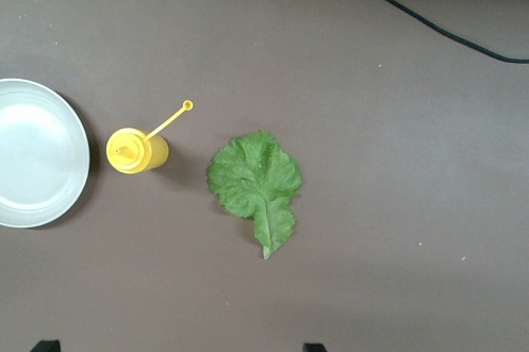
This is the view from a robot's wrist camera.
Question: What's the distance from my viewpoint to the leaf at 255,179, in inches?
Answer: About 21.5in.

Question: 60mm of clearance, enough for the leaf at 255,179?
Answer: No.

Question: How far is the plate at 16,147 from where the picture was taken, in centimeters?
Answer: About 56.5cm.

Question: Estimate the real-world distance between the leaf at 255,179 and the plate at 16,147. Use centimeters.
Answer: About 33.1cm.

